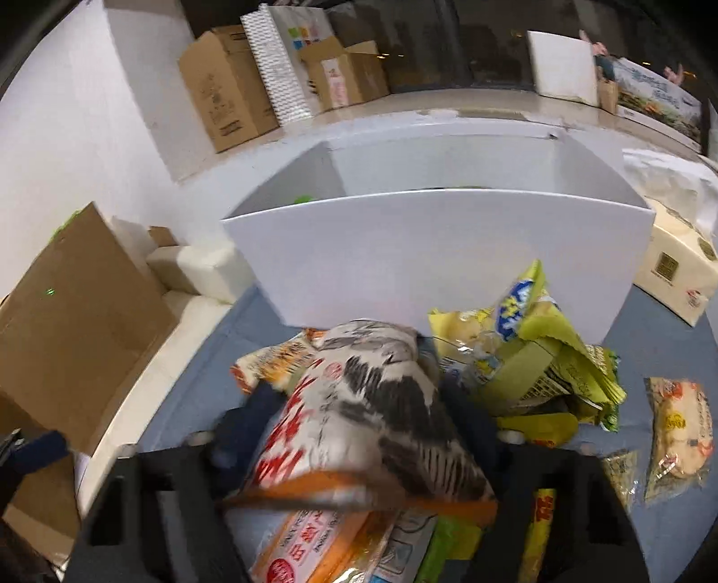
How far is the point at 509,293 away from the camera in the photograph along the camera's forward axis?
10.8cm

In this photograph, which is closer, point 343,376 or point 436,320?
point 343,376

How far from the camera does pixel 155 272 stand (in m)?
1.002

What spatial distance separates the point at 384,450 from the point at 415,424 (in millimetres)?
15

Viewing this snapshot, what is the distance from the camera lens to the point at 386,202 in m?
0.131

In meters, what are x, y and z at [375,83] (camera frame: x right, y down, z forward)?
(0.064, -0.653, 0.594)

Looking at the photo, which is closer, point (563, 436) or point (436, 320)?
point (563, 436)

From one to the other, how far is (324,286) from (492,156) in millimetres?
240

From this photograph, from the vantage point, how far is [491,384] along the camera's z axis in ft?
0.358

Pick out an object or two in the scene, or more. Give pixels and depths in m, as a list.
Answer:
- white bag (373, 413): 0.083 m
- box (431, 251): 0.146 m

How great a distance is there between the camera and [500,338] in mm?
109

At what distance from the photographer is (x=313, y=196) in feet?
0.945

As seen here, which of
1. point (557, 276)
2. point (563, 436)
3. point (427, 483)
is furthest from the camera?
point (557, 276)

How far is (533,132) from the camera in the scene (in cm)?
20.7

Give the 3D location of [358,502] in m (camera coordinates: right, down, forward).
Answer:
(0.001, 0.049, 0.057)

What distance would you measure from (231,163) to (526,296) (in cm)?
60.0

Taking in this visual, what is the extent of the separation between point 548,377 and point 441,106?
394 mm

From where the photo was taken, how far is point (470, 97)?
36.8 centimetres
